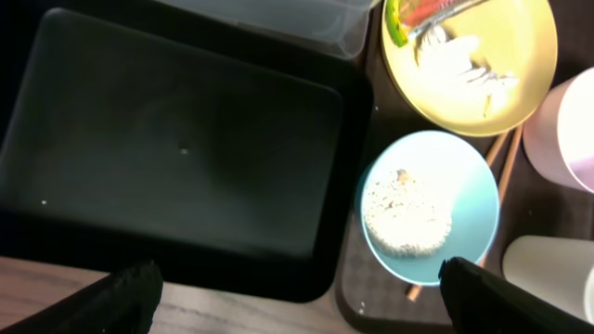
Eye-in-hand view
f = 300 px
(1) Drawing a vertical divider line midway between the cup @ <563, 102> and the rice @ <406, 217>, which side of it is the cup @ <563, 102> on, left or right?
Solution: Right
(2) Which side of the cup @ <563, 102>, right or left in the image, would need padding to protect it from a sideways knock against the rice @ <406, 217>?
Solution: Left
